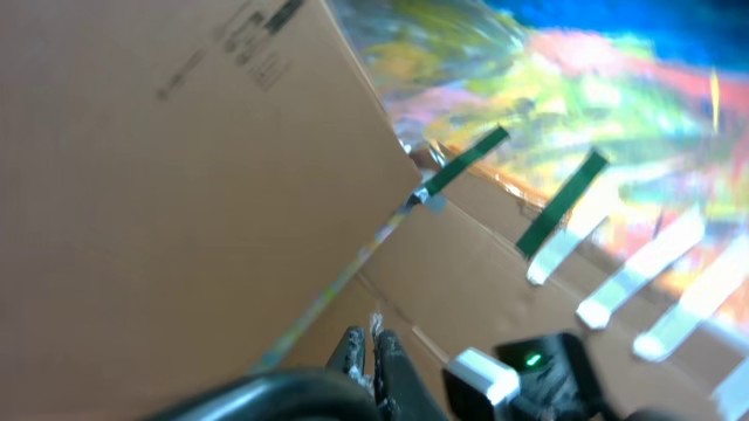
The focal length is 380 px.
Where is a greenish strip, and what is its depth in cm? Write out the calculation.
Pixel: (563, 202)
Edge pixels: (522, 252), (600, 156)
Size in pixels = sqrt((600 - 522)^2 + (252 - 156)^2) = 124 px
Physical size ≈ 30.8 cm
Depth = focal length * physical size / size in pixels = 380 * 30.8 / 124 = 94.4 cm
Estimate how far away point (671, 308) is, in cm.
75.8
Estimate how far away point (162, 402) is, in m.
0.792
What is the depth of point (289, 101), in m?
0.589
